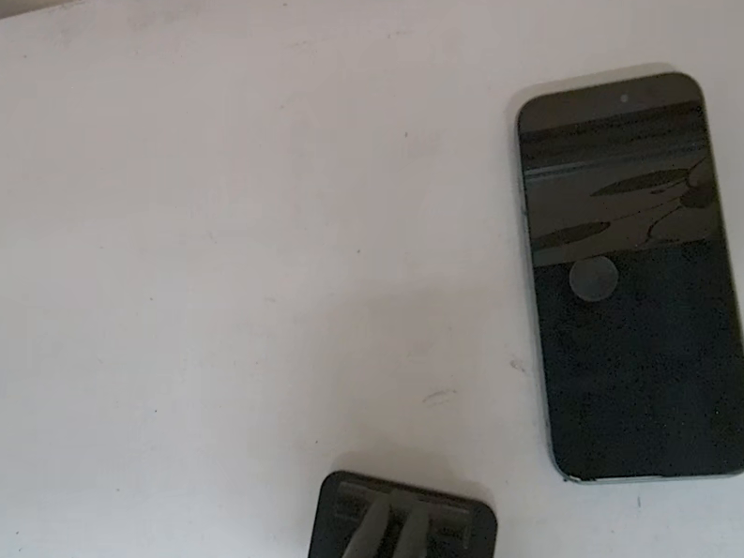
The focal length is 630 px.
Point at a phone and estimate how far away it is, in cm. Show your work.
Position in the image: (641, 343)
Opposite edges: (599, 84), (659, 476)
Apparent size = √((659 - 599)² + (476 - 84)²) = 397 px
Physical size ≈ 14.8 cm
Distance = focal length · physical size / apparent size = 630 · 14.8 / 397 = 23.5 cm
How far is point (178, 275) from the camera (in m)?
0.294
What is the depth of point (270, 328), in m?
0.279
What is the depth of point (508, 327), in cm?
25.7
